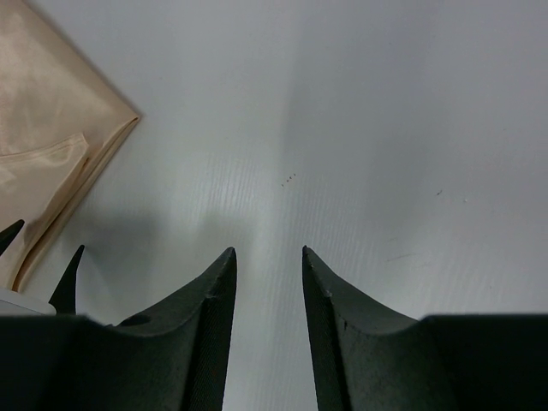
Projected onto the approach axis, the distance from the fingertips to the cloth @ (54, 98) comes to 192 millimetres.
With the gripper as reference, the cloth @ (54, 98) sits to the left.
